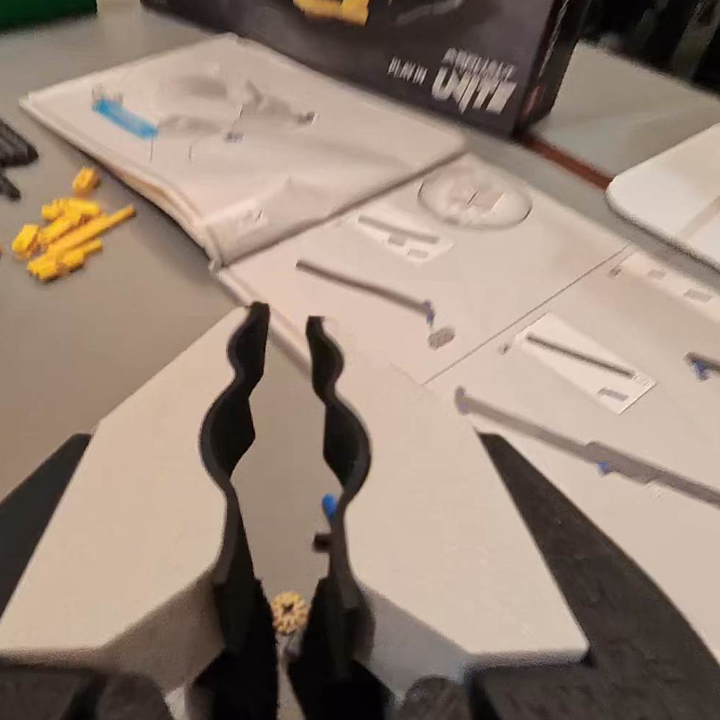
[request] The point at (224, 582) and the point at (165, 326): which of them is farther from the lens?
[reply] the point at (165, 326)
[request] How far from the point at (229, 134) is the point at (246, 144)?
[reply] 2.4cm
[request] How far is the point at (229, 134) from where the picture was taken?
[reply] 38.6cm
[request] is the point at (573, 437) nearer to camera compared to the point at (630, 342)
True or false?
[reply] true
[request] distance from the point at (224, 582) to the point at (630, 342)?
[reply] 26.4cm
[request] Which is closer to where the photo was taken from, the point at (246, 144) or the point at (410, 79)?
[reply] the point at (246, 144)
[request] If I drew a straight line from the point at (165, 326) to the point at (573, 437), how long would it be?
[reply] 18.9cm
